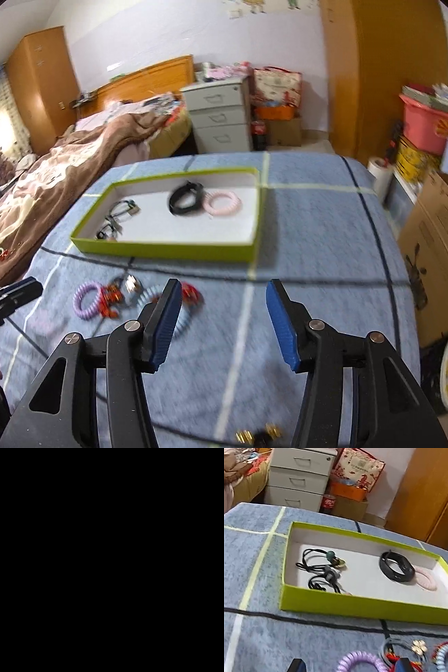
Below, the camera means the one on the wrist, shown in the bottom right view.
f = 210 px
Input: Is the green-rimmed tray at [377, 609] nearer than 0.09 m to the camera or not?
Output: no
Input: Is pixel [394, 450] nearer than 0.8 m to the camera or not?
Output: no
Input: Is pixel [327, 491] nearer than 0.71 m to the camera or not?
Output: no
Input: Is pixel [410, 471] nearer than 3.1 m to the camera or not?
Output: yes
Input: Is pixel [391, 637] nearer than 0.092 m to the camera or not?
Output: no
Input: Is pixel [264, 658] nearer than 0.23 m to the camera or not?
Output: yes
